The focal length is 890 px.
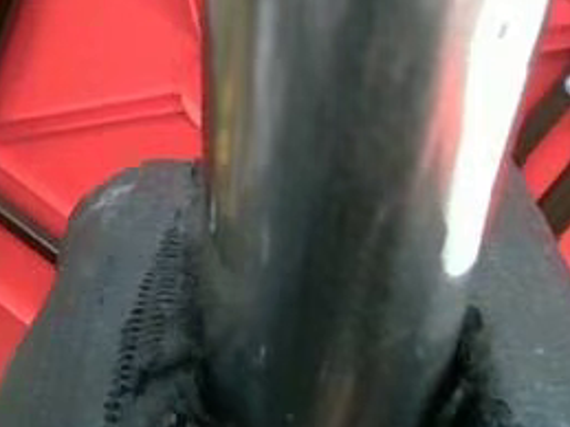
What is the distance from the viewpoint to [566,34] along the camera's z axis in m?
0.506

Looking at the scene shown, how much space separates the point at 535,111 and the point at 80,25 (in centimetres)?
30.5

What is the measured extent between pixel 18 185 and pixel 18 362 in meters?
0.661

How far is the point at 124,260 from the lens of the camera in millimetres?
69

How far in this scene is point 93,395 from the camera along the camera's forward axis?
61 millimetres

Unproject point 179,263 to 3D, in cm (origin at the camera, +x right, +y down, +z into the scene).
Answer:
(-0.8, 0.4, 6.9)

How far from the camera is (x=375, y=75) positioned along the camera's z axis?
0.201 feet

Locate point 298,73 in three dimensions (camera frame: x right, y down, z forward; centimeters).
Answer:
(0.1, -1.0, 6.2)

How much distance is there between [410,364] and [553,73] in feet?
1.575

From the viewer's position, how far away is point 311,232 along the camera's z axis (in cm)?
6.4

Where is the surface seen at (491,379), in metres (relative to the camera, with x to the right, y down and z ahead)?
(0.014, 0.011, 0.065)

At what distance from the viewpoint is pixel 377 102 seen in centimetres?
6.2

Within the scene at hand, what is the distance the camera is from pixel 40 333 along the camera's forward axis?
0.066 meters

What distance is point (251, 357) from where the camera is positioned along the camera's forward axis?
6.3cm

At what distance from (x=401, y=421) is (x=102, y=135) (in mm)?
600

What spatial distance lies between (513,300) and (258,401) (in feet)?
0.067

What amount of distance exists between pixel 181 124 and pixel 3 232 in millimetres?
209

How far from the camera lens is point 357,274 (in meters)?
0.064
